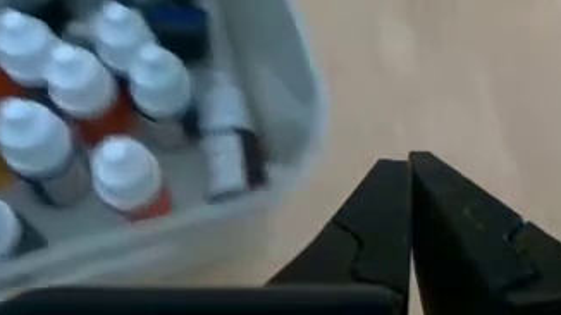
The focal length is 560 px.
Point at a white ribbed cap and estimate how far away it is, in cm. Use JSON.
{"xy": [123, 160], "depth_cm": 15.0}
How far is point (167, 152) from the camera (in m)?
0.197
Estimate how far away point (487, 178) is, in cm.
21.8
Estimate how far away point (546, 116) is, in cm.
23.7
